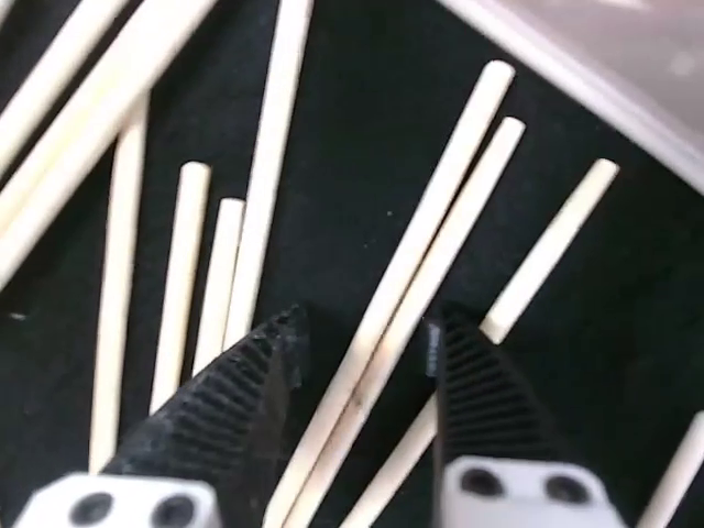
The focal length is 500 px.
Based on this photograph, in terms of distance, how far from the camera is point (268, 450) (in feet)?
0.328

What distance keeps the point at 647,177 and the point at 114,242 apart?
0.410 ft

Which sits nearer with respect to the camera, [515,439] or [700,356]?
[515,439]

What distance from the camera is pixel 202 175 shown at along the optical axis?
114mm

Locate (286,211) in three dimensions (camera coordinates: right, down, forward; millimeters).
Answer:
(-14, -11, 118)

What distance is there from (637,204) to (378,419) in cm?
8.2

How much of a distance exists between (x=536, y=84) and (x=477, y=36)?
0.055 feet

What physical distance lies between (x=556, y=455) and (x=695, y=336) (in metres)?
0.069

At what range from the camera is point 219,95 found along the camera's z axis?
112 mm

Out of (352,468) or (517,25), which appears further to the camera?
(352,468)

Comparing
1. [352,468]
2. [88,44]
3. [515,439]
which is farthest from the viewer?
[352,468]

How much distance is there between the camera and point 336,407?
0.420ft

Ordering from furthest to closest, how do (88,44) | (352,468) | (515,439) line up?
1. (352,468)
2. (88,44)
3. (515,439)

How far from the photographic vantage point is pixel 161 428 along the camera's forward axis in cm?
9.0

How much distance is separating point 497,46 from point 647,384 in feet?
0.304

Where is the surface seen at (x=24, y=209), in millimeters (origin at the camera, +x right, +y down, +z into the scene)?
(-74, -11, 116)

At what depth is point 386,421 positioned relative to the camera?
0.131 meters

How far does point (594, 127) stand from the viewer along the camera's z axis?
114mm

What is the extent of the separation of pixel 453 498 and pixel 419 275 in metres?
0.057

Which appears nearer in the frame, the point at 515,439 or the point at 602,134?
the point at 515,439

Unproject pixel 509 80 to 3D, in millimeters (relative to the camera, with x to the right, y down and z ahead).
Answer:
(36, -39, 111)

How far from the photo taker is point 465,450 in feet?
0.277

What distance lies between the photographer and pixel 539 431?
0.088 m
